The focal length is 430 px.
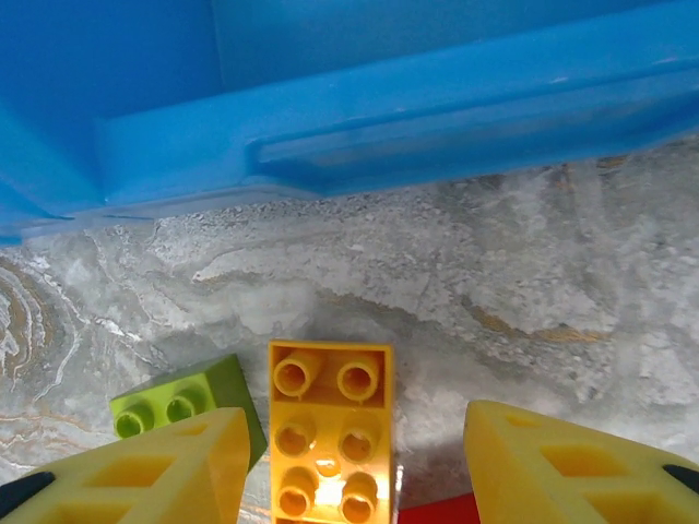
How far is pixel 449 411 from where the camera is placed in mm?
120

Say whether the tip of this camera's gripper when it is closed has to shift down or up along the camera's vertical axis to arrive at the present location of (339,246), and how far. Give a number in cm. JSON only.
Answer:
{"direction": "up", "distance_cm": 4.0}

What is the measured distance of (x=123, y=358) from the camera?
138 millimetres

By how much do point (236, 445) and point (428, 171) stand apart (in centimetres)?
6.9

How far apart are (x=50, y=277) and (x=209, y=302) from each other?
5.8cm

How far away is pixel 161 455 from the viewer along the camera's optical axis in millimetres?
70

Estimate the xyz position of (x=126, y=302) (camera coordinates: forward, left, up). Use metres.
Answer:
(0.136, 0.072, -0.013)

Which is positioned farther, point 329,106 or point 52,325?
point 52,325

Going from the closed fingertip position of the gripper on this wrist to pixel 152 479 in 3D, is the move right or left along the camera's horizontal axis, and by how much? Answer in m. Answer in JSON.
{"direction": "left", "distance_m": 0.035}

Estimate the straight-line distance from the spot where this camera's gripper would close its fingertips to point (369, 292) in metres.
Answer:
0.040

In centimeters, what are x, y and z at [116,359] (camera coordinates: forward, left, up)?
(13.8, 7.7, -3.2)

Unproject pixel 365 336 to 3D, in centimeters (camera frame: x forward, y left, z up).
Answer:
(12.3, -0.4, -2.1)

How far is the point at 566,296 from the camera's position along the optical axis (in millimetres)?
113

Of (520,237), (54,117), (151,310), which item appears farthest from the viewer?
(151,310)

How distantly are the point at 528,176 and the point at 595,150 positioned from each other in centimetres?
2.7

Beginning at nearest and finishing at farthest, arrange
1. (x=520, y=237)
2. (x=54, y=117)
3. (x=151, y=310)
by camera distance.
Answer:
(x=54, y=117), (x=520, y=237), (x=151, y=310)

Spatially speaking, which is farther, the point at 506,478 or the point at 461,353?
the point at 461,353

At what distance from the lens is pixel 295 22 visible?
118 mm

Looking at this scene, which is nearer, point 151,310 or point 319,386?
point 319,386

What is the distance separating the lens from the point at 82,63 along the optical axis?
2.72 inches

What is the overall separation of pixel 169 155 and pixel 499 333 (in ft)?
0.304

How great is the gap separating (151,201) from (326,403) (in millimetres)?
64

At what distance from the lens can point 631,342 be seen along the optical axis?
0.111 meters

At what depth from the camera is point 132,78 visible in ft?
0.268

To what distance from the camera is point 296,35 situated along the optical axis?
0.119 metres

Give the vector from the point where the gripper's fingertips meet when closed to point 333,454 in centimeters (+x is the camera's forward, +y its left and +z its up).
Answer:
(1.5, 0.5, -1.4)

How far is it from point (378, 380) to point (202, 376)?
0.047 metres
